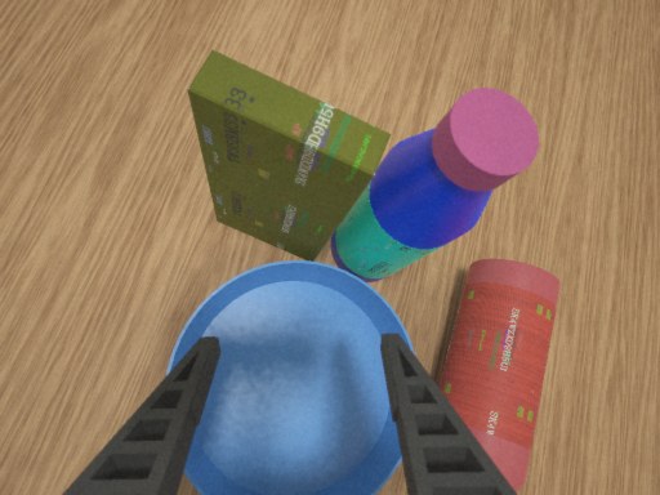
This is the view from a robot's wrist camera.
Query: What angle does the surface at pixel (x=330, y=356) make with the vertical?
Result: Roughly 90 degrees.
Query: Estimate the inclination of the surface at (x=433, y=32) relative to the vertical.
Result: Roughly 90 degrees.
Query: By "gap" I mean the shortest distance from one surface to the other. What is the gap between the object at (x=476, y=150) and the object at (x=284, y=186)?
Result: Roughly 0.6 cm.
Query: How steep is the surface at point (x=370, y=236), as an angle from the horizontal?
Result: Roughly 90 degrees.
